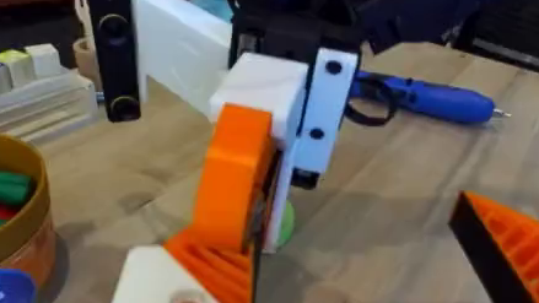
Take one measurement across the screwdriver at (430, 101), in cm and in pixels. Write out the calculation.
Actual size ≈ 4.1 cm
Endpoints: (428, 114), (434, 84)
Apparent size = √((434 − 428)² + (114 − 84)²) = 31 px
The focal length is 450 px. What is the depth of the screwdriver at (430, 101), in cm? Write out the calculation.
Depth = focal length × actual size / apparent size = 450 × 4.1 / 31 = 59.5 cm
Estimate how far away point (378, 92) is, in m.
0.643
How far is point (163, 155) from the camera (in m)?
0.512
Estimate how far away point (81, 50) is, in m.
0.566
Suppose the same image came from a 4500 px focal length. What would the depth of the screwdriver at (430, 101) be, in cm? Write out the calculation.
Depth = focal length × actual size / apparent size = 4500 × 4.1 / 31 = 595.2 cm
